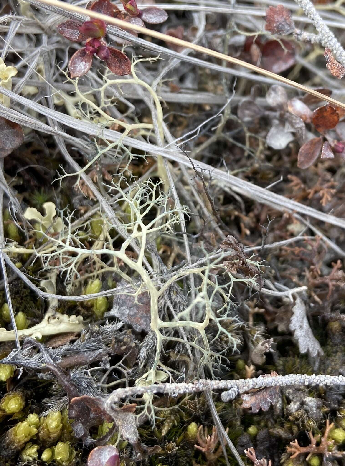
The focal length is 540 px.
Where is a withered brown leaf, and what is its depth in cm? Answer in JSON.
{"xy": [261, 396], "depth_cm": 9.9}
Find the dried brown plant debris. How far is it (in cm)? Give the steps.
Pixel: (241, 261)
Endpoints: (223, 239), (261, 287)
Size in pixels = √((261 − 223)² + (287 − 239)²) = 61 px
Real size ≈ 1.2 cm
Distance = focal length × real size ÷ size in pixels = 540 × 1.2 ÷ 61 = 10.6 cm
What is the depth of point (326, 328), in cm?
11.1
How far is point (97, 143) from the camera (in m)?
0.117
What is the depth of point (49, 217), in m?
0.114
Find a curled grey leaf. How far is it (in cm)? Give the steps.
Pixel: (303, 330)
Endpoints: (296, 296), (313, 357)
Size in pixels = √((313 − 296)² + (357 − 296)²) = 63 px
Real size ≈ 1.2 cm
Distance = focal length × real size ÷ size in pixels = 540 × 1.2 ÷ 63 = 10.3 cm
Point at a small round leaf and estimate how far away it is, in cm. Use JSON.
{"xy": [309, 153], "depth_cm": 12.0}
